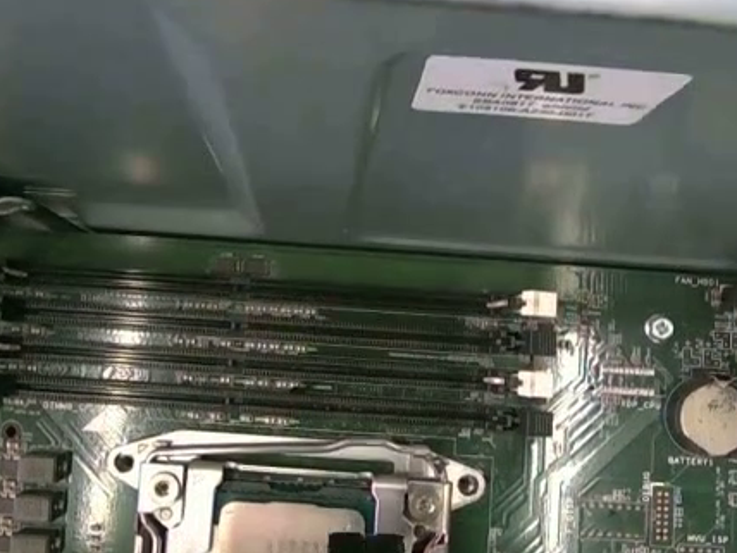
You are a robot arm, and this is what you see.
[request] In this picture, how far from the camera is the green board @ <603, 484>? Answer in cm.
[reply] Around 19 centimetres.
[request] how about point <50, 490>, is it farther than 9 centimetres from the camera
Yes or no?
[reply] Yes.
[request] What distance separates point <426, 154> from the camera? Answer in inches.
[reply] Maybe 4 inches.
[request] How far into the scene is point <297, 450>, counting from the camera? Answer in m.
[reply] I'd estimate 0.18 metres.
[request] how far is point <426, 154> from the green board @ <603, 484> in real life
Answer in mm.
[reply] My estimate is 123 millimetres.
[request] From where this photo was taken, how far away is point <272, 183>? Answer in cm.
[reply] Around 13 centimetres.
